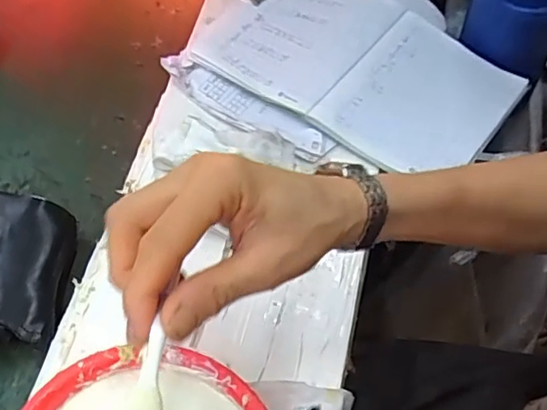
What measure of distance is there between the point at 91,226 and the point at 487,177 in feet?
1.225

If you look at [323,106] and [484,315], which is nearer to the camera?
[323,106]

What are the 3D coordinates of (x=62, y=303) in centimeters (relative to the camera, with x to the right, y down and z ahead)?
(-19.6, 9.1, 49.9)

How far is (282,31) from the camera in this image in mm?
654

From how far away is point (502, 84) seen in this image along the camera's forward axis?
26.30 inches

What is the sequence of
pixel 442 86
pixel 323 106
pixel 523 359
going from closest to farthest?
pixel 523 359
pixel 323 106
pixel 442 86

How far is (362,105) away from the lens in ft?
1.990

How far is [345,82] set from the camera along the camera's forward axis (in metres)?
0.611

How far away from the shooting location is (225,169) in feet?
0.875

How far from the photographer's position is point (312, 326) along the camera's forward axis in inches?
18.89

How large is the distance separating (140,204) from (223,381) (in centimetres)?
17.0

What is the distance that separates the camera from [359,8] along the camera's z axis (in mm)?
683

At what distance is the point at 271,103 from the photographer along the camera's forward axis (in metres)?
0.605

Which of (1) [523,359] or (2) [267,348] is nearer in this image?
(2) [267,348]

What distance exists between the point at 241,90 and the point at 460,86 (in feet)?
0.783

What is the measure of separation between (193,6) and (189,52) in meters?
0.150

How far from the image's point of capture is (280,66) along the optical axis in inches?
24.85

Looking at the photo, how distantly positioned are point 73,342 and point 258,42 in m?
0.386

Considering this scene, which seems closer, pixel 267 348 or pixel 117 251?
pixel 117 251

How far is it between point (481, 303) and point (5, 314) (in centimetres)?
53.8

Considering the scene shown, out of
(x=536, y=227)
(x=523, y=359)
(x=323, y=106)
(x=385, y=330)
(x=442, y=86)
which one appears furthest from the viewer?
(x=385, y=330)

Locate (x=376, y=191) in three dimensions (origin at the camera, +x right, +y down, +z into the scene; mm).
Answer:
(54, -6, 316)

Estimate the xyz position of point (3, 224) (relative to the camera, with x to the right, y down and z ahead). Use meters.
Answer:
(-0.252, 0.017, 0.502)
